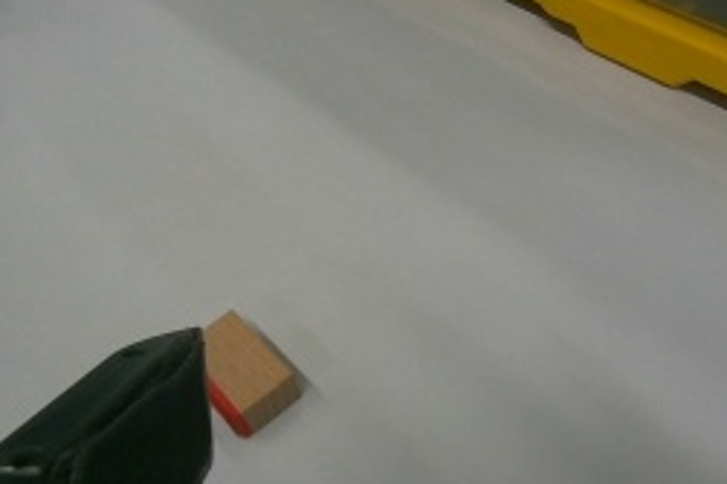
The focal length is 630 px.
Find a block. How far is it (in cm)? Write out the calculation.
Location: (250, 372)
Endpoints: (204, 327), (277, 414)
Size in pixels = sqrt((277 - 204)^2 + (414 - 327)^2) = 114 px
True size: about 3.8 cm
Depth = focal length * true size / size in pixels = 630 * 3.8 / 114 = 21.0 cm
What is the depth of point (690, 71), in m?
0.269
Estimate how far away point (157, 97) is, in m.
0.304
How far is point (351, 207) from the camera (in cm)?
25.5
